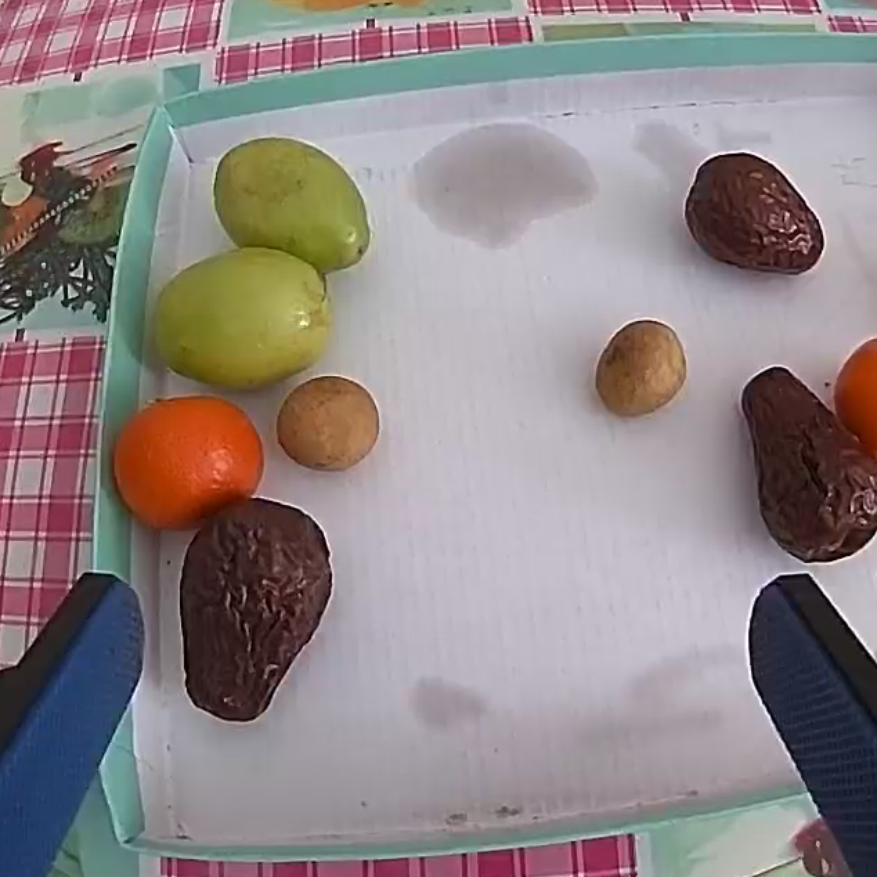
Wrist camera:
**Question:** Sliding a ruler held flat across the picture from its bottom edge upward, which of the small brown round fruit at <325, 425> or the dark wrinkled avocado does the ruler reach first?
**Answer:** the dark wrinkled avocado

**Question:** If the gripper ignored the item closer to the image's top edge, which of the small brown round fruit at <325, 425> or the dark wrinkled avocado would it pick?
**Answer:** the dark wrinkled avocado

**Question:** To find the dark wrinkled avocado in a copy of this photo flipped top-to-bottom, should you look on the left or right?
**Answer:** left

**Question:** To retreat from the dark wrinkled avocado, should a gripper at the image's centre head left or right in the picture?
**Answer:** right

